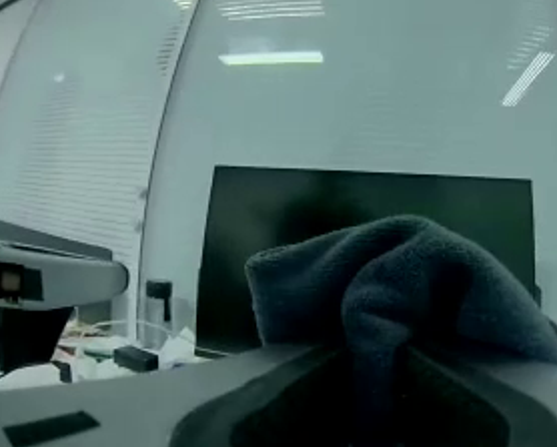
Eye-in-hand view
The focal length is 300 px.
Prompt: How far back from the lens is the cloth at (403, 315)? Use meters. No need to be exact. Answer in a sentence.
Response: Looking through the camera, the cloth at (403, 315) is about 0.09 meters away.

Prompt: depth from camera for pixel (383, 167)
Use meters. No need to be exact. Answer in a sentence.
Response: In camera coordinates, pixel (383, 167) has a depth of 0.69 meters.

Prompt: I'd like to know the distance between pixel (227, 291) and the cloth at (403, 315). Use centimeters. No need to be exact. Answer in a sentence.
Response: The straight-line distance between pixel (227, 291) and the cloth at (403, 315) is 53 centimeters.

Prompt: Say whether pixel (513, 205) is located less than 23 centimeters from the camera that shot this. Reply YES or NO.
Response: NO.

